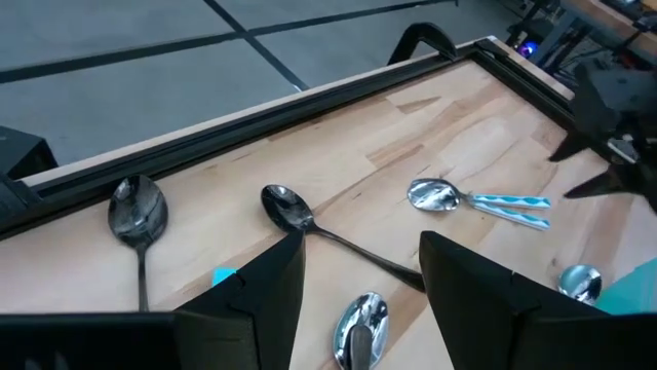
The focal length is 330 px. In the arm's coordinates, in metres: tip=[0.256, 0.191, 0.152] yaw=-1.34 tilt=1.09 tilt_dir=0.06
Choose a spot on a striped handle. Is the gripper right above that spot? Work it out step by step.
Striped handle: at (532, 221)
Spot straight below the gripper: (276, 362)
Error right in the picture ≈ 0.289 m
Error up in the picture ≈ 0.173 m
Picture right, in the arm's axes = (cos(yaw), sin(yaw)) = (cos(-1.34), sin(-1.34)) = (0.229, -0.973)
Picture up, in the arm's axes = (-sin(yaw), cos(yaw)) = (0.973, 0.229)
Move = error right × picture right + error up × picture up = 0.289 × (0.229, -0.973) + 0.173 × (0.973, 0.229) = (0.235, -0.242) m
Goal = tip + move = (0.256, 0.191) + (0.235, -0.242) = (0.491, -0.051) m
Length of the move = √(0.235² + (-0.242)²) = 0.337 m
Lined up (within 0.02 m)? 0.337 ≥ 0.02, so no
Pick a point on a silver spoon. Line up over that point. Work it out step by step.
Silver spoon: at (365, 312)
Spot straight below the gripper: (276, 362)
Error right in the picture ≈ 0.059 m
Error up in the picture ≈ 0.034 m
Picture right, in the arm's axes = (cos(yaw), sin(yaw)) = (cos(-1.34), sin(-1.34)) = (0.229, -0.973)
Picture up, in the arm's axes = (-sin(yaw), cos(yaw)) = (0.973, 0.229)
Move = error right × picture right + error up × picture up = 0.059 × (0.229, -0.973) + 0.034 × (0.973, 0.229) = (0.047, -0.050) m
Goal = tip + move = (0.256, 0.191) + (0.047, -0.050) = (0.303, 0.141) m
Length of the move = √(0.047² + (-0.050)²) = 0.069 m
Lined up to begin with (within 0.02 m)? 0.069 ≥ 0.02, so no
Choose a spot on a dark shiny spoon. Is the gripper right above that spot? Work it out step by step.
Dark shiny spoon: at (285, 207)
Spot straight below the gripper: (276, 362)
Error right in the picture ≈ -0.008 m (measured in the arm's xy plane; from this camera angle, the point appears right of the landing spot)
Error up in the picture ≈ 0.115 m
Picture right, in the arm's axes = (cos(yaw), sin(yaw)) = (cos(-1.34), sin(-1.34)) = (0.229, -0.973)
Picture up, in the arm's axes = (-sin(yaw), cos(yaw)) = (0.973, 0.229)
Move = error right × picture right + error up × picture up = -0.008 × (0.229, -0.973) + 0.115 × (0.973, 0.229) = (0.110, 0.034) m
Goal = tip + move = (0.256, 0.191) + (0.110, 0.034) = (0.366, 0.225) m
Length of the move = √(0.110² + 0.034²) = 0.115 m
Lined up (within 0.02 m)? 0.115 ≥ 0.02, so no
